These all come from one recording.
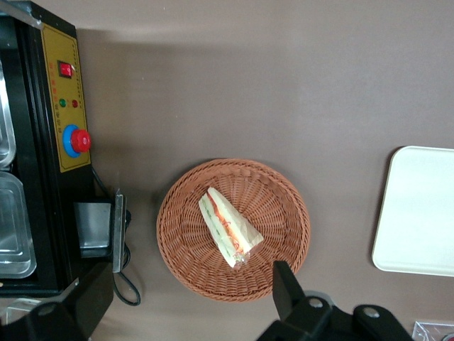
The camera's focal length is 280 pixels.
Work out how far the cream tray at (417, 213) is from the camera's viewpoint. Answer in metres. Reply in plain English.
Looking through the camera, the cream tray at (417, 213) is about 0.560 meters away.
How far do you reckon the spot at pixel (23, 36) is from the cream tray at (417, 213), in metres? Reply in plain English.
The distance of the spot at pixel (23, 36) from the cream tray at (417, 213) is about 0.753 meters.
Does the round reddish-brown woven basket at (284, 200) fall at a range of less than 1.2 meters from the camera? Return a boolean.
true
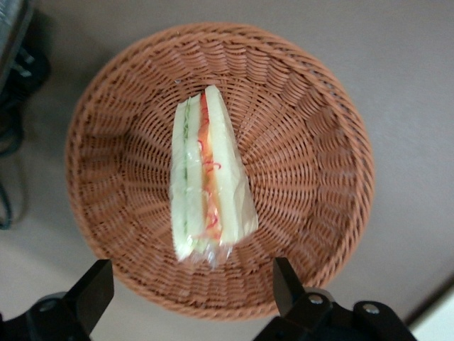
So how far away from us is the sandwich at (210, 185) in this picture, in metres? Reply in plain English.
The z-distance from the camera to the sandwich at (210, 185) is 0.214 meters.
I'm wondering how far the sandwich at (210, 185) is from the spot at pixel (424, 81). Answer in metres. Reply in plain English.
A string stretched from the spot at pixel (424, 81) to the sandwich at (210, 185) would measure 0.232 meters.
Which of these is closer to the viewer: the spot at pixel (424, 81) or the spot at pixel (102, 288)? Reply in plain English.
Between the spot at pixel (424, 81) and the spot at pixel (102, 288), the one more in the foreground is the spot at pixel (102, 288).
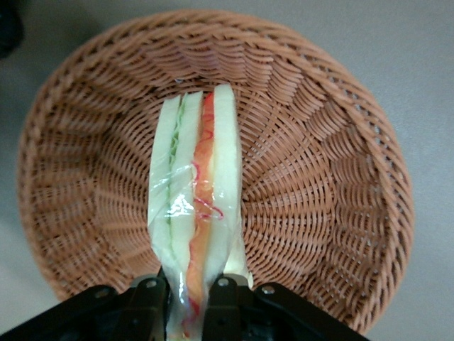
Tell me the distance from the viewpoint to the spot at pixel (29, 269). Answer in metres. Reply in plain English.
Looking through the camera, the spot at pixel (29, 269) is about 0.314 meters away.
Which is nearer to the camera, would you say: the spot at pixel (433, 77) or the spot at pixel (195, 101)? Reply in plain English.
Between the spot at pixel (433, 77) and the spot at pixel (195, 101), the one more in the foreground is the spot at pixel (195, 101).
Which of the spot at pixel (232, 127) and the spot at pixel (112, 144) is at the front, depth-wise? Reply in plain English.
Looking at the spot at pixel (232, 127) and the spot at pixel (112, 144), what sits nearer the lens is the spot at pixel (232, 127).
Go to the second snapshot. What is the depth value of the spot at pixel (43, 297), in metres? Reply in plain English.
Looking through the camera, the spot at pixel (43, 297) is about 0.390 meters away.
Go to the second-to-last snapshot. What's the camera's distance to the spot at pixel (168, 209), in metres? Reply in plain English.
The picture puts the spot at pixel (168, 209) at a depth of 0.312 meters.
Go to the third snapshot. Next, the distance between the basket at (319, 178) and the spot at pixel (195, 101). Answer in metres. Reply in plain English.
The estimated distance from the spot at pixel (195, 101) to the basket at (319, 178) is 0.114 meters.
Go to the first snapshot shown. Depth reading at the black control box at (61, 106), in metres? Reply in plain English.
The black control box at (61, 106) has a depth from the camera of 0.452 meters.
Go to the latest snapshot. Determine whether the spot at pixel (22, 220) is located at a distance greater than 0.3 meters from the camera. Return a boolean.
false
